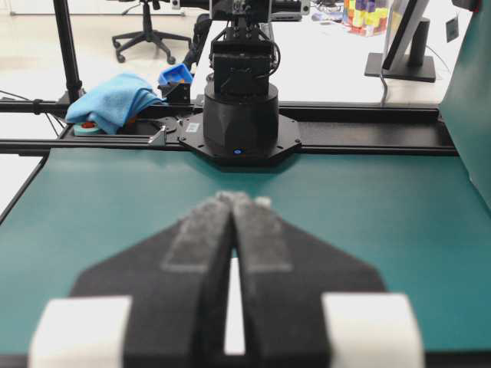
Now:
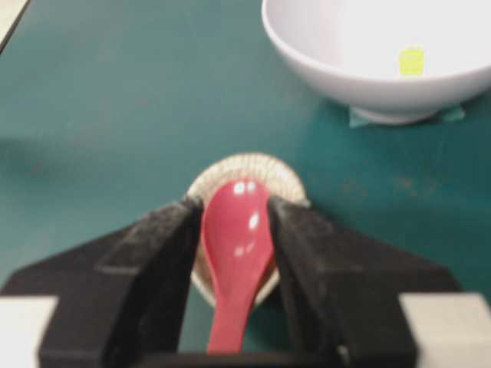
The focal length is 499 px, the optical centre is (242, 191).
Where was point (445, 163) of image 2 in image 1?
out of view
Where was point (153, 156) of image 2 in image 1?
out of view
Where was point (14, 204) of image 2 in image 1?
out of view
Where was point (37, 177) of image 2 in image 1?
out of view
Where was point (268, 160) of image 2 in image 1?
out of view
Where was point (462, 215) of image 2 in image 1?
out of view
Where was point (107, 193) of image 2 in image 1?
out of view
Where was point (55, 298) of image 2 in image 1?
on the gripper
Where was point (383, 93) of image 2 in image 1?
out of view
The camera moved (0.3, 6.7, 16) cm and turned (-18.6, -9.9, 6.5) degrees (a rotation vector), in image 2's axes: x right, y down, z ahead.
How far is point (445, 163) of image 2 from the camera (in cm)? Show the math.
Same point in image 1: out of view, so can't triangulate
Depth by eye ≈ 27.5 cm
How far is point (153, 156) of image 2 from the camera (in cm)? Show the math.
Same point in image 1: out of view, so can't triangulate
Depth by eye ≈ 31.9 cm
